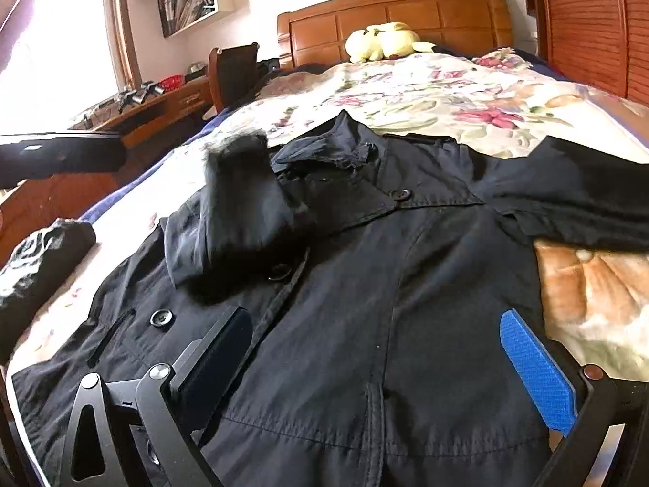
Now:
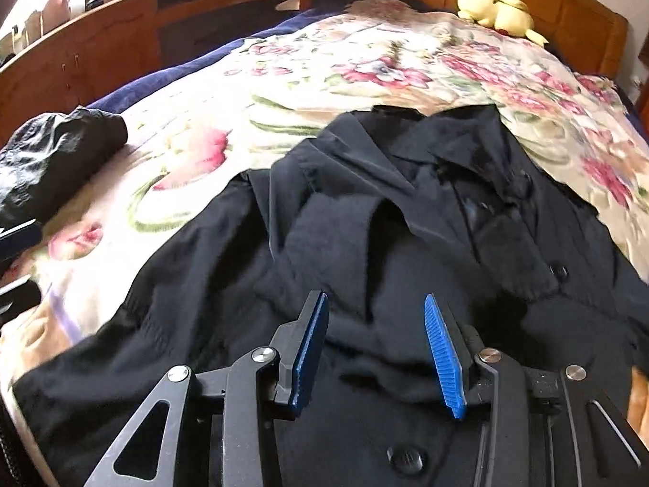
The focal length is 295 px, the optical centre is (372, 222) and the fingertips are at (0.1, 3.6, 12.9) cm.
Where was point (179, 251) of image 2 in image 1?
[118, 272]
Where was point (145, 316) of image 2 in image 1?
[100, 314]
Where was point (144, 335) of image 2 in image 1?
[99, 325]
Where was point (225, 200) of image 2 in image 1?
[147, 238]
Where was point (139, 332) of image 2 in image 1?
[97, 325]
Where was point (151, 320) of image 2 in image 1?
[102, 314]
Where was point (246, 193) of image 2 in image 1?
[157, 229]
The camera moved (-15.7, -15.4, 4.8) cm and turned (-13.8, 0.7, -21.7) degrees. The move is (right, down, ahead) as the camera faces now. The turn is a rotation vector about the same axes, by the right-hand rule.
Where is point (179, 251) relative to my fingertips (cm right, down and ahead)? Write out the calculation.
Same point in image 1: (118, 272)
Lens distortion: too large to triangulate
Estimated depth: about 21.8 cm
Right of the camera: about -17.1 cm
Down from the camera: about 2.5 cm
From the fingertips = (right, down, depth) - fingertips = (-17.1, 2.5, 21.8) - (0.1, 3.6, 12.9) = (-17.2, -1.1, 8.9) cm
Between the fingers? no
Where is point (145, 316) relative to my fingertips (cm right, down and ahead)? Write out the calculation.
Same point in image 1: (100, 314)
Lens distortion: too large to triangulate
Estimated depth: about 17.8 cm
Right of the camera: about -18.6 cm
Down from the camera: about 7.7 cm
From the fingertips = (right, down, depth) - fingertips = (-18.6, 7.7, 17.8) - (0.1, 3.6, 12.9) = (-18.7, 4.1, 4.9) cm
Between the fingers? no
